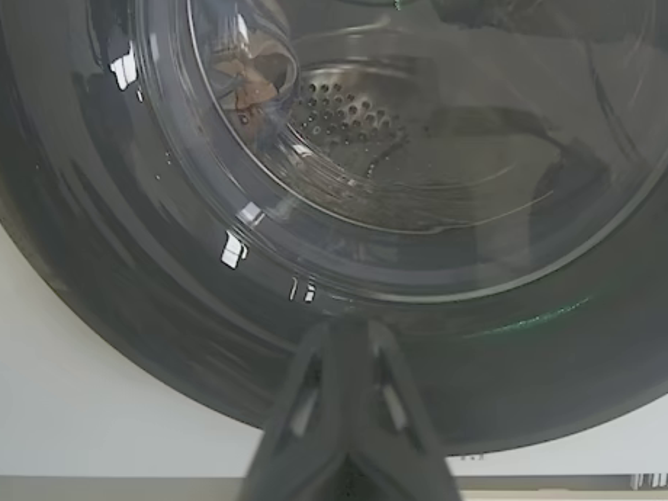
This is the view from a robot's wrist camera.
Q1. Looking at this photo, what's the depth of point column 401, row 153 in millimeters? Leave out the unit.
A1. 391

Q2. What depth would a depth sensor at the camera report for point column 398, row 220 in millimeters? Leave out the unit.
A2. 403

Q3. Is point column 83, row 410 more distant from the camera than 200 mm?
A3. Yes

